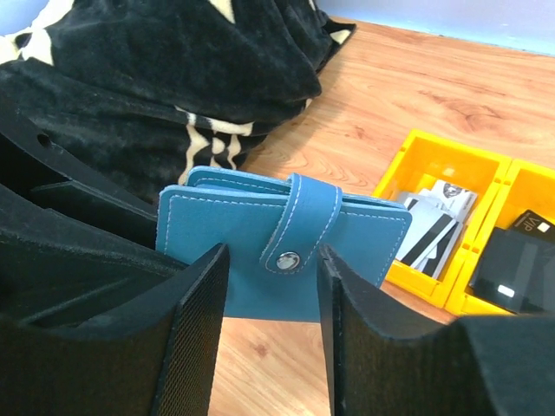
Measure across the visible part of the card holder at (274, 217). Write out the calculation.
Real size ~ 10.2 cm
Edges: (157, 236), (394, 255)
Size in the image = sqrt((394 - 157)**2 + (255 - 236)**2) = 238 px
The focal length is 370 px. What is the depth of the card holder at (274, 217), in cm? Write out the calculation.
Distance = focal length * real size / size in the image = 370 * 10.2 / 238 = 15.9 cm
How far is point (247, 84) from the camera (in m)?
0.479
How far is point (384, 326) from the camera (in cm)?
7.1
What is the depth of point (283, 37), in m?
0.507
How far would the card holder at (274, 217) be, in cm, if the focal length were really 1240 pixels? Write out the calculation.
Distance = focal length * real size / size in the image = 1240 * 10.2 / 238 = 53.1 cm
